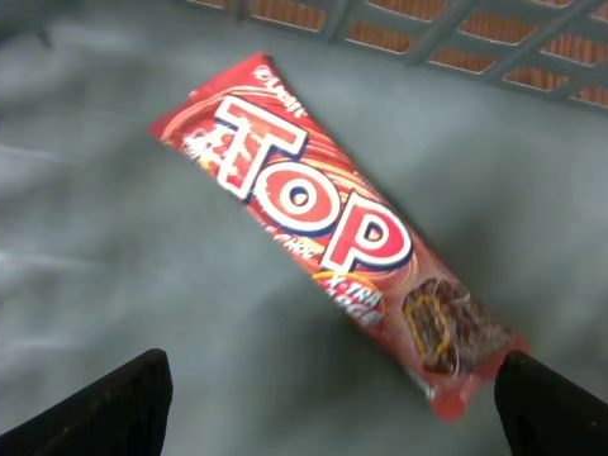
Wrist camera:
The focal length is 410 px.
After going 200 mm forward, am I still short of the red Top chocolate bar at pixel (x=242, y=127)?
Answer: No
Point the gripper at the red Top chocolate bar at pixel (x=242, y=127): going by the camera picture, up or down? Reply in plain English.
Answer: As shown by the wrist cam, the gripper reaches the red Top chocolate bar at pixel (x=242, y=127) in aim by moving up.
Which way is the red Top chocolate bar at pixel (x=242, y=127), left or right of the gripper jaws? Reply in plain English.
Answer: To bring the tool in line with the red Top chocolate bar at pixel (x=242, y=127), nudge it left.
